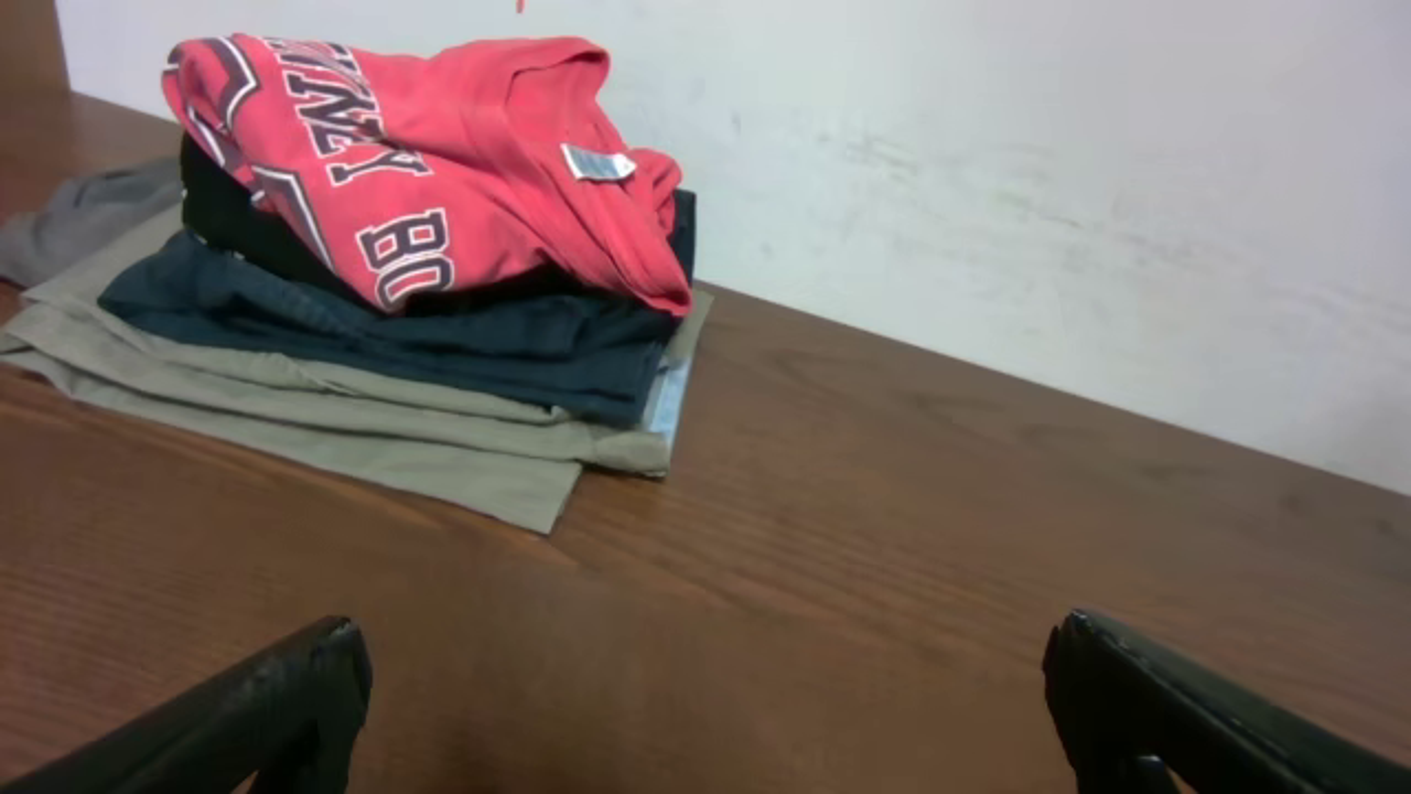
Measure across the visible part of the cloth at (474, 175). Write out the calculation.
Real size ≈ 23.0 cm
Endpoints: (231, 174), (679, 177)
Size in pixels = √((679 − 231)² + (177 − 174)²) = 448 px
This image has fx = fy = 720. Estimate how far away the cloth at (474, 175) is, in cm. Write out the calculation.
Distance from the camera = focal length × real size ÷ size in pixels = 720 × 23.0 ÷ 448 = 37.0 cm
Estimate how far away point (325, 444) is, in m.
0.332
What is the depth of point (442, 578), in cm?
29.1
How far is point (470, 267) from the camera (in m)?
0.348
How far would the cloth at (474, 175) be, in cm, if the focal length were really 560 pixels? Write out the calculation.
Distance from the camera = focal length × real size ÷ size in pixels = 560 × 23.0 ÷ 448 = 28.8 cm
